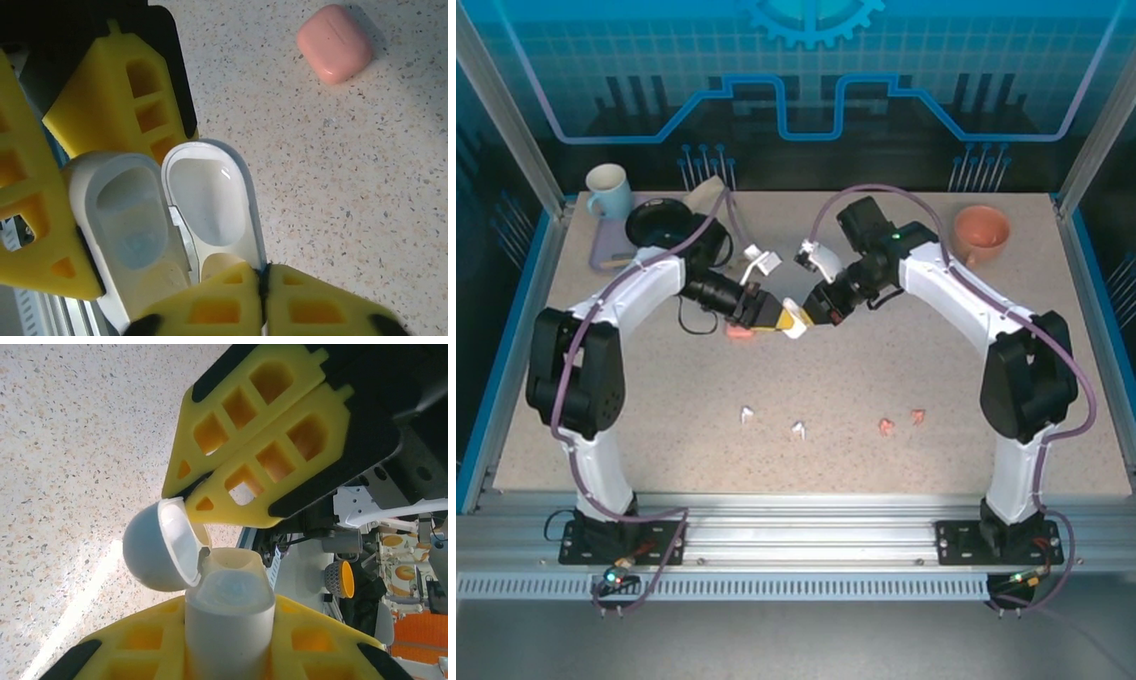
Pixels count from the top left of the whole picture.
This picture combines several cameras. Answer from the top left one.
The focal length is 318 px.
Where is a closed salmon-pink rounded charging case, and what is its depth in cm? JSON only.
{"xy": [334, 42], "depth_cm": 23.5}
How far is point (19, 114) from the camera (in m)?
0.064
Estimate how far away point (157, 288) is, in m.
0.091
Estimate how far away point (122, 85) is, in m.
0.082
